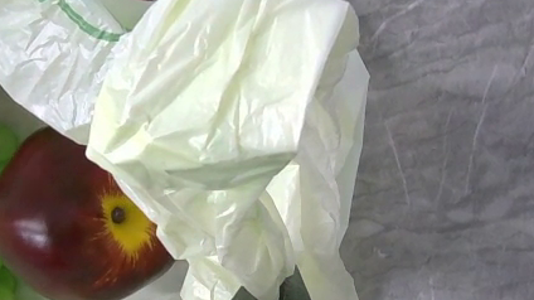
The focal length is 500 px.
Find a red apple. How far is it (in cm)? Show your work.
Position in the image: (59, 221)
Endpoints: (7, 166), (129, 294)
Size in pixels = sqrt((129 - 7)^2 + (294 - 166)^2) = 177 px
True size ≈ 6.6 cm
Depth = focal length * true size / size in pixels = 500 * 6.6 / 177 = 18.6 cm
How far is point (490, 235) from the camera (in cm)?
19.6
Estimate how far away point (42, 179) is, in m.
0.178
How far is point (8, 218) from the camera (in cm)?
18.1
